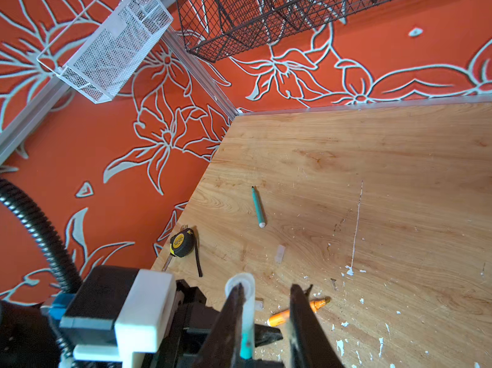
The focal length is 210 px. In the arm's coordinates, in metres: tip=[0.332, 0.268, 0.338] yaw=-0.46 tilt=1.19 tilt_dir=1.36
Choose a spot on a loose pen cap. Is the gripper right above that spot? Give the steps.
Loose pen cap: at (280, 253)
Where the gripper would land: (376, 329)
Error right in the image ≈ -0.155 m
Error up in the image ≈ 0.134 m
Image right, in the arm's axes = (cos(yaw), sin(yaw)) = (cos(-0.46), sin(-0.46)) = (0.896, -0.444)
Image up, in the arm's axes = (-sin(yaw), cos(yaw)) = (0.444, 0.896)
Move = error right × image right + error up × image up = -0.155 × (0.896, -0.444) + 0.134 × (0.444, 0.896) = (-0.079, 0.189) m
New position = tip + move = (0.332, 0.268) + (-0.079, 0.189) = (0.253, 0.457) m
Length of the move = √((-0.079)² + 0.189²) = 0.205 m
Lined up (within 0.02 m)? 0.205 ≥ 0.02, so no
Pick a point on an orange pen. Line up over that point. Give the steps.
Orange pen: at (280, 318)
Where the gripper would land: (376, 329)
Error right in the image ≈ -0.157 m
Error up in the image ≈ 0.022 m
Image right, in the arm's axes = (cos(yaw), sin(yaw)) = (cos(-0.46), sin(-0.46)) = (0.896, -0.444)
Image up, in the arm's axes = (-sin(yaw), cos(yaw)) = (0.444, 0.896)
Move = error right × image right + error up × image up = -0.157 × (0.896, -0.444) + 0.022 × (0.444, 0.896) = (-0.131, 0.089) m
New position = tip + move = (0.332, 0.268) + (-0.131, 0.089) = (0.201, 0.357) m
Length of the move = √((-0.131)² + 0.089²) = 0.158 m
Lined up to begin with (within 0.02 m)? 0.158 ≥ 0.02, so no
